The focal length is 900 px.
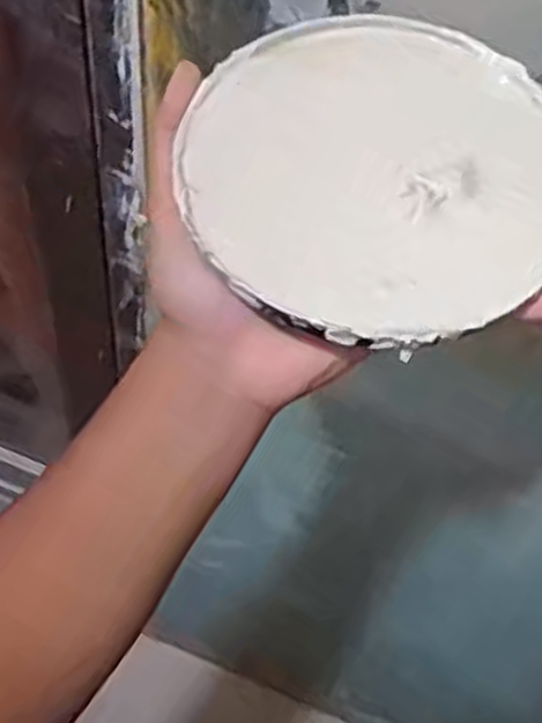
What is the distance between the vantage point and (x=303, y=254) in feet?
1.078

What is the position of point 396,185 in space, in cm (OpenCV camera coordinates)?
(4.8, -6.7, 34.0)

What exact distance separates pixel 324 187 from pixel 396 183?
0.090 ft

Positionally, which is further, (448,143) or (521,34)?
(521,34)

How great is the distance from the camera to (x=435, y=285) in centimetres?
32.3

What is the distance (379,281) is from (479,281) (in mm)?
34

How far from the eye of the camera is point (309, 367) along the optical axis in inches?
13.53

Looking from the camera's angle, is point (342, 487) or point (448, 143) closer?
point (448, 143)

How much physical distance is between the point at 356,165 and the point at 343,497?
63.4cm

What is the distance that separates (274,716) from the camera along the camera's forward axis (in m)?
1.448

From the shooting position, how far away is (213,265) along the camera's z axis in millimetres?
327

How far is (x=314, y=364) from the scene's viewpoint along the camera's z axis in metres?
0.343

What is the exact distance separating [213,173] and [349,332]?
0.083 m

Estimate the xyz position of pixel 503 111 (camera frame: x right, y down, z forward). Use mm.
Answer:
(92, -99, 356)

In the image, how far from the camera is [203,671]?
1452 millimetres

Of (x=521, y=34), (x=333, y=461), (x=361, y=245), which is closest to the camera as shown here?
(x=361, y=245)

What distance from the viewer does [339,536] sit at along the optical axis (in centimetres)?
96.8

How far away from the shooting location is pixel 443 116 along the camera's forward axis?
354mm

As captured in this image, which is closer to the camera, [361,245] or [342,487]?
[361,245]

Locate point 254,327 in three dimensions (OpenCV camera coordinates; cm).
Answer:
(-0.6, -1.3, 33.9)

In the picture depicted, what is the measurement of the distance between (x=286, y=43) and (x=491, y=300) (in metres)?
0.140

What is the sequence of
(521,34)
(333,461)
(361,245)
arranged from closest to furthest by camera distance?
(361,245)
(521,34)
(333,461)

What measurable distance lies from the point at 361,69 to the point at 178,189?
93 millimetres
